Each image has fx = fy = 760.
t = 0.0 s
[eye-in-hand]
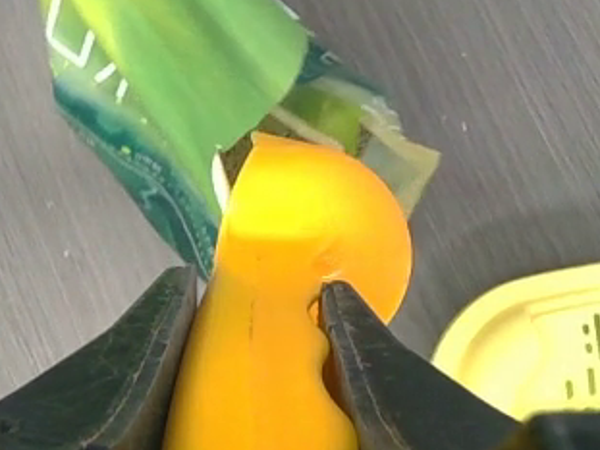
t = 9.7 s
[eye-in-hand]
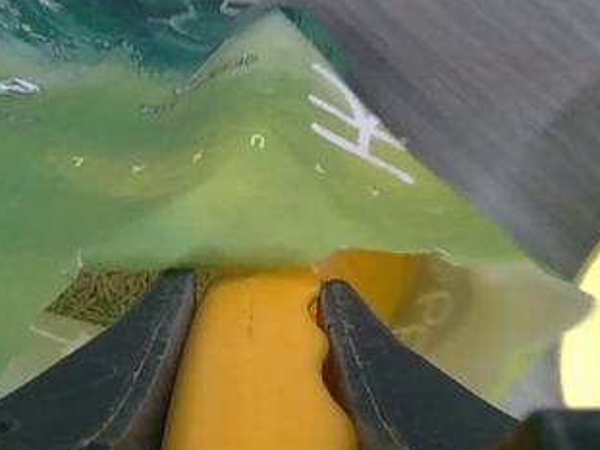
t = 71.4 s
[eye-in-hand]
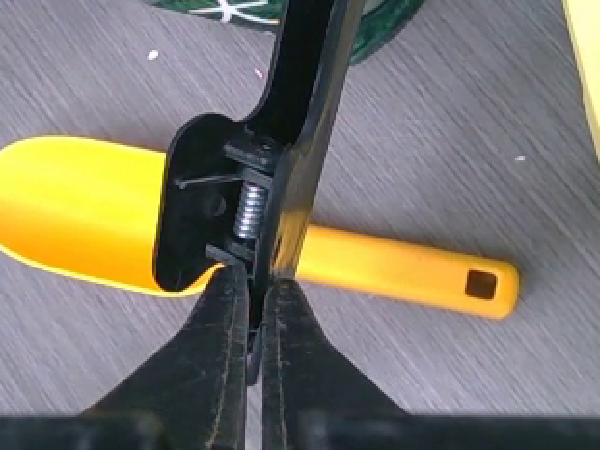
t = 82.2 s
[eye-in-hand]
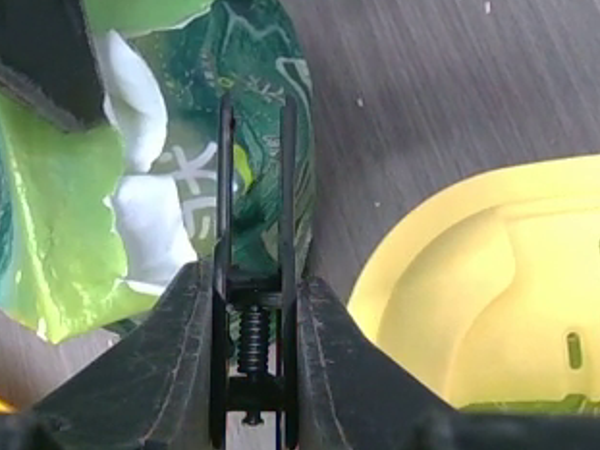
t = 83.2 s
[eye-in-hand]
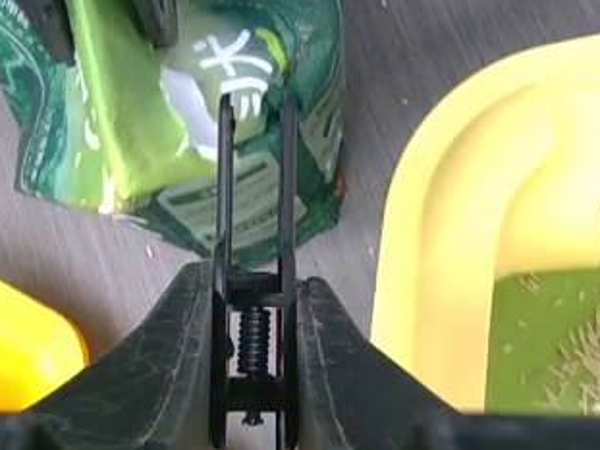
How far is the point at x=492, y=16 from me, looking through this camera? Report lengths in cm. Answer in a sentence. Its depth is about 34.9 centimeters.
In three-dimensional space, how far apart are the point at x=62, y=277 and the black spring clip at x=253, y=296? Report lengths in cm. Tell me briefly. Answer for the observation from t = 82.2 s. Looks like 5.7 centimeters.
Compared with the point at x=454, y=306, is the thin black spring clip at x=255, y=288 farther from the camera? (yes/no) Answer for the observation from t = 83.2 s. No
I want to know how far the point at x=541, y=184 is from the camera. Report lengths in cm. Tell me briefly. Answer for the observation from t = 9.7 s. Looks like 33.9 centimeters.
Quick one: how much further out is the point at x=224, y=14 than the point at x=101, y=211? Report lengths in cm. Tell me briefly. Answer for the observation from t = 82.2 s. Something like 10.2 centimeters.
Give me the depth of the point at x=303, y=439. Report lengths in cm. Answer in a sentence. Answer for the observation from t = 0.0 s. It's 9.3 centimeters away.
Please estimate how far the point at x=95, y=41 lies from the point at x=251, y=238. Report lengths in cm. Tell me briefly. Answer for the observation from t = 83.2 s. Close to 11.1 centimeters.
